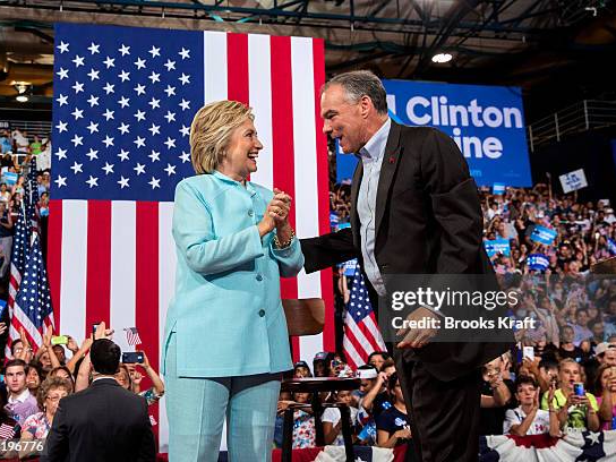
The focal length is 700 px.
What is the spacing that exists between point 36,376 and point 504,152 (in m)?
6.28

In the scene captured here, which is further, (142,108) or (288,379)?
(142,108)

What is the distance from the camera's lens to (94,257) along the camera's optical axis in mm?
4179

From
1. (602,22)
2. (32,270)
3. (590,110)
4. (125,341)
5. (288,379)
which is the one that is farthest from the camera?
(590,110)

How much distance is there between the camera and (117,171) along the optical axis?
14.0 feet

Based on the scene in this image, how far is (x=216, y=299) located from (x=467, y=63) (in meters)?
11.3

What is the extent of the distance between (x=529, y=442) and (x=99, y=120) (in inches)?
134

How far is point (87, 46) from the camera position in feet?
14.5

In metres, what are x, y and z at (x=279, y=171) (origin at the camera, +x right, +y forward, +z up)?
(-0.18, 4.41, 0.37)

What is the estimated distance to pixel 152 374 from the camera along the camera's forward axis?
13.1ft

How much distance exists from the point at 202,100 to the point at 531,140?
9.11 meters

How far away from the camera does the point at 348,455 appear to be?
3.19 meters

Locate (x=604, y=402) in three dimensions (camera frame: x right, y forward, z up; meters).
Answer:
(2.11, 5.00, -1.22)

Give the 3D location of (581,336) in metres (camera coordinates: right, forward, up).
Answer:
(2.55, 6.54, -0.99)

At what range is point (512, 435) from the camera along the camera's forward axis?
461cm

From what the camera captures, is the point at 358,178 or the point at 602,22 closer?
the point at 358,178

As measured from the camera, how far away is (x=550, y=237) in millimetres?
8701

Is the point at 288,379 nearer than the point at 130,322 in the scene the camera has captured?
Yes

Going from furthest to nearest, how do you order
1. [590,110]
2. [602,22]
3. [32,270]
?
[590,110] → [602,22] → [32,270]

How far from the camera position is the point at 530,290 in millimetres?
4223

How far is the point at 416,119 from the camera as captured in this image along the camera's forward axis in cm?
867

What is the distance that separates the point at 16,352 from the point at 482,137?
6.08m

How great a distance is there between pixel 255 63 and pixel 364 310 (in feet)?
7.63
